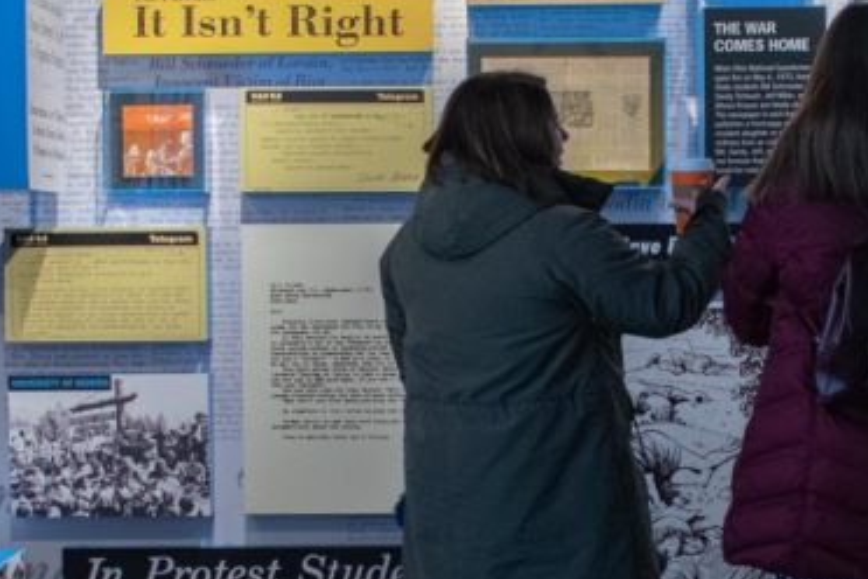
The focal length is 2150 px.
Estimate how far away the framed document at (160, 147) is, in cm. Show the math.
Edges: (106, 138), (202, 138)
Real size ~ 22.6 cm
Size in pixels = 202 - 106 = 96 px
Distance = focal length * real size / size in pixels = 2150 * 22.6 / 96 = 506.1 cm
